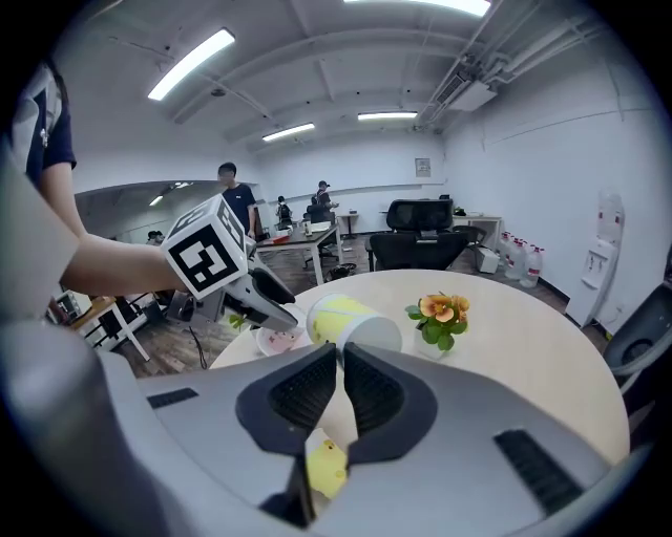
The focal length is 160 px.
Prompt: Verify: the spot at pixel 204,314 has smaller depth from the camera than the yellow cup at 351,320. True or false?
Response: false

Prompt: Check: the spot at pixel 332,286 nearer than 85 cm to camera? True or false?
Response: true

Prompt: At what distance from the camera does the spot at pixel 344,228 appear? [cm] No need to be exact.
Response: approx. 476 cm

Prompt: Which one is less deep in the scene, the spot at pixel 305,278 or the spot at pixel 298,342?
Response: the spot at pixel 298,342

Prompt: What distance separates the spot at pixel 408,234 from the camera? [cm] No need to be exact.
Response: approx. 69 cm

